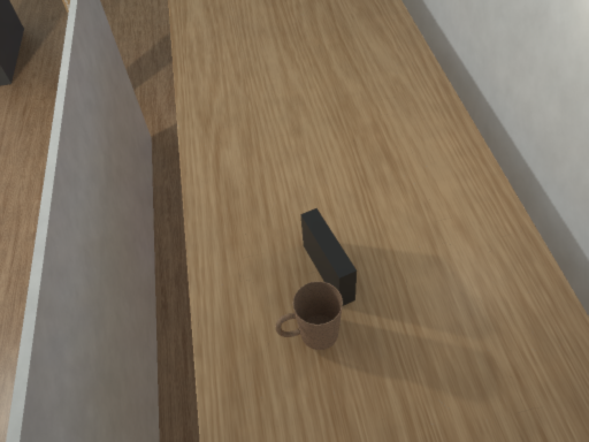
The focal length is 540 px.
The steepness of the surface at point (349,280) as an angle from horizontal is 89°.
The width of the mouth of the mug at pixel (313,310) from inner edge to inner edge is 7.9 cm.
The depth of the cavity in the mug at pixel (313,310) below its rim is 10.5 cm.
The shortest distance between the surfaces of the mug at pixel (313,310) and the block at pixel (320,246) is 2.1 cm.
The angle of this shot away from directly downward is 38°.
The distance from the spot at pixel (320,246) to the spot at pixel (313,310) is 11.6 cm.
